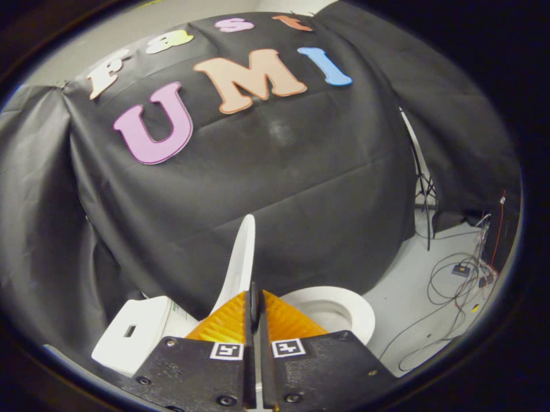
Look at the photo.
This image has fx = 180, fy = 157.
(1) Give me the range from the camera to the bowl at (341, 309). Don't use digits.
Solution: Thirty-six centimetres.
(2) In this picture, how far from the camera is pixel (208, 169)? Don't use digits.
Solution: Fifty-two centimetres.
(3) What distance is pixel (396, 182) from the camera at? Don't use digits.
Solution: Sixty-one centimetres.
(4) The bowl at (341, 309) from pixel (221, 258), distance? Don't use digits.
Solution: Thirty-nine centimetres.
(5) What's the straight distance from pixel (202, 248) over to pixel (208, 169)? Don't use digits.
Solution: Twenty-eight centimetres.
